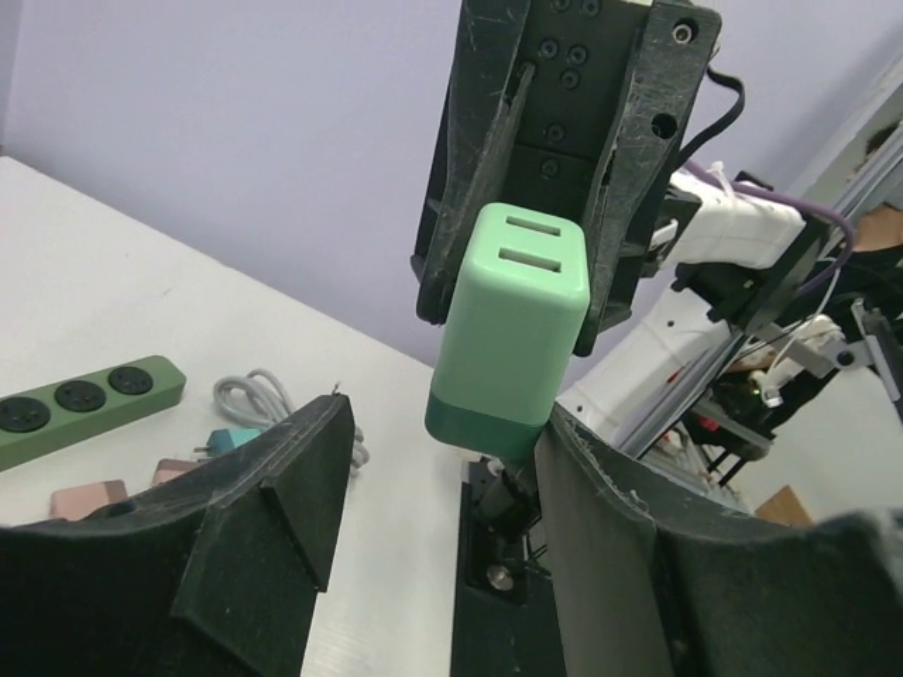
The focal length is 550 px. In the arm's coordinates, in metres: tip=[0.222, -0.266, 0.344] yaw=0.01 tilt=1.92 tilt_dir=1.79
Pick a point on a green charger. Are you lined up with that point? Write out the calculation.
Green charger: pixel (522, 289)
Spot straight below the gripper: (440, 403)
Gap right in the image ~ -0.007 m (measured parallel to the ground, though from here the point appears right of the landing spot)
Gap up in the image ~ -0.030 m (measured parallel to the ground, though from here the point appears above the landing spot)
Image right, in the arm's axes = (cos(yaw), sin(yaw)) = (cos(0.01), sin(0.01)) = (1.000, 0.010)
Image up, in the arm's axes = (-sin(yaw), cos(yaw)) = (-0.010, 1.000)
Move = gap right * image right + gap up * image up = -0.007 * (1.000, 0.010) + (-0.030) * (-0.010, 1.000) = (-0.007, -0.030) m
Target = tip + move = (0.222, -0.266) + (-0.007, -0.030) = (0.215, -0.296) m
Length of the move = sqrt((-0.007)**2 + (-0.030)**2) = 0.031 m
Lined up (within 0.02 m)? 0.031 >= 0.02, so no
